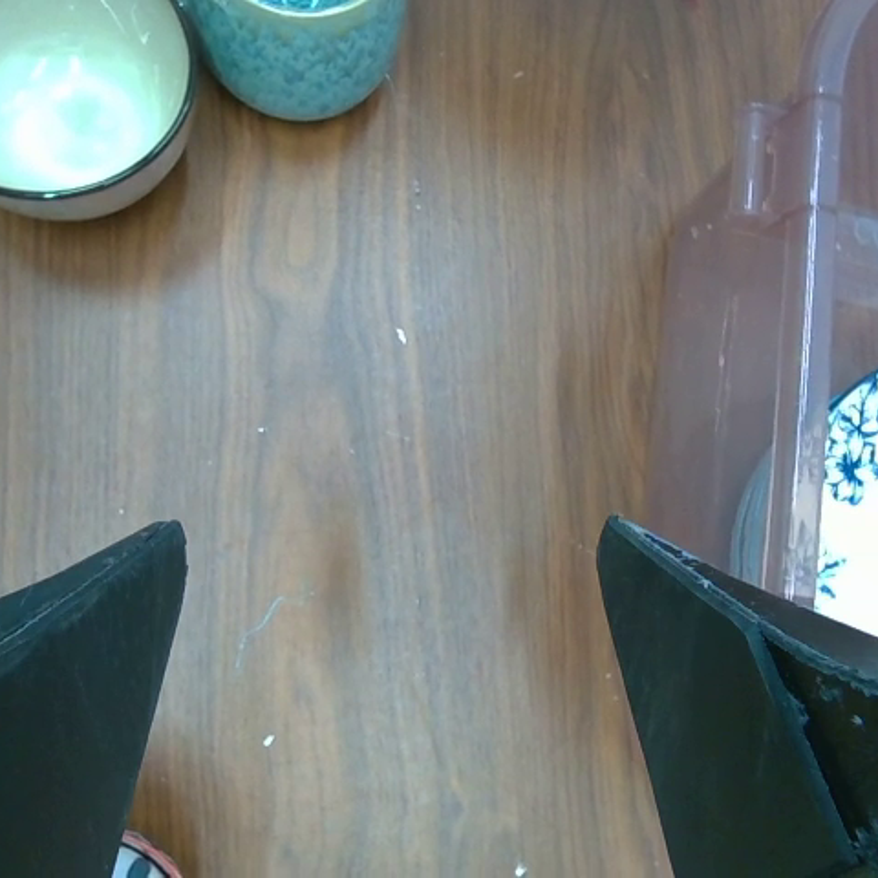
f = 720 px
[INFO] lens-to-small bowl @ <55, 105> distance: 36 cm
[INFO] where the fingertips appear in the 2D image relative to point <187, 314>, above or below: below
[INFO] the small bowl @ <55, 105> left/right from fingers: 17 cm to the left
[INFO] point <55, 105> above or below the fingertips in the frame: above
